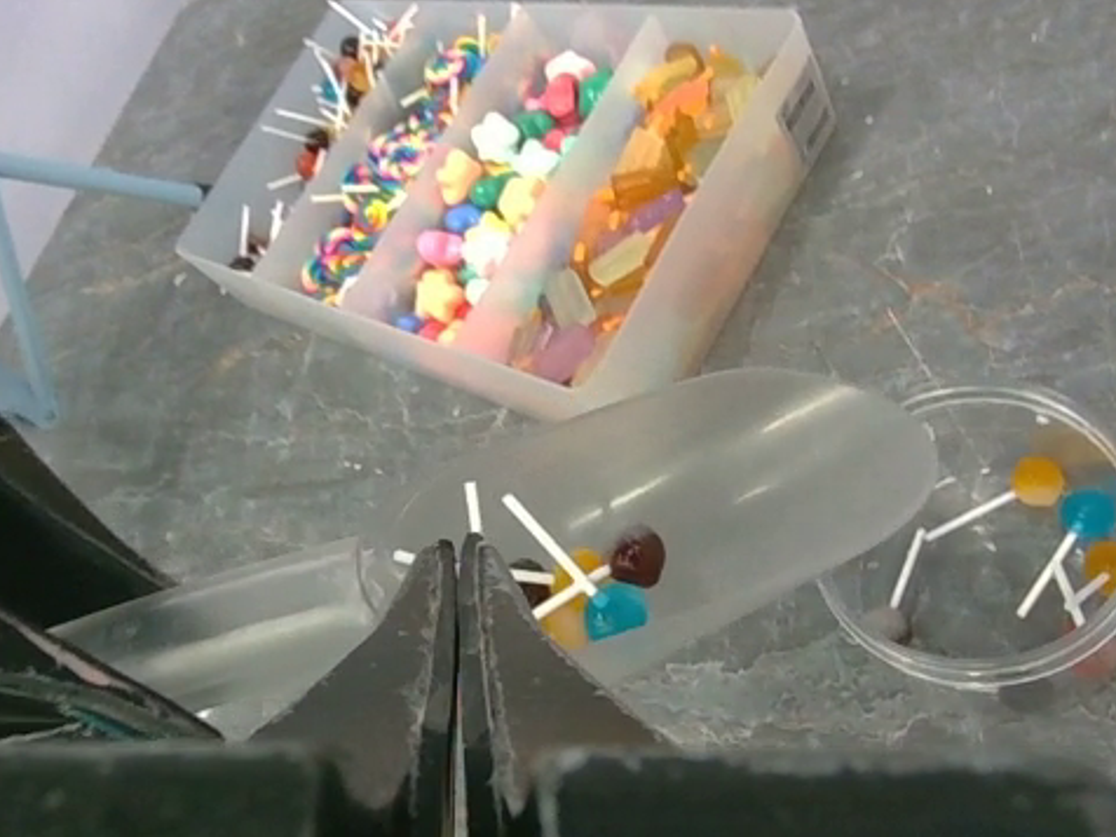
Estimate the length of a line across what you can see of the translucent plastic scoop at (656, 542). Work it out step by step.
True span ≈ 5.4 cm
Edge pixels: (609, 407), (692, 641)
Span in the image = √((692 - 609)² + (641 - 407)²) = 248 px
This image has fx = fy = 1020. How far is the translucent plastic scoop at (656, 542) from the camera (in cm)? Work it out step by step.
Distance from the camera = focal length · true span / span in the image = 1020 · 5.4 / 248 = 22.2 cm
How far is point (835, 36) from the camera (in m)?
0.434
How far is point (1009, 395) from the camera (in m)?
0.324
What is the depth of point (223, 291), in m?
0.596
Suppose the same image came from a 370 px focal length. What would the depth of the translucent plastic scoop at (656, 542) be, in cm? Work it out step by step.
Distance from the camera = focal length · true span / span in the image = 370 · 5.4 / 248 = 8.1 cm
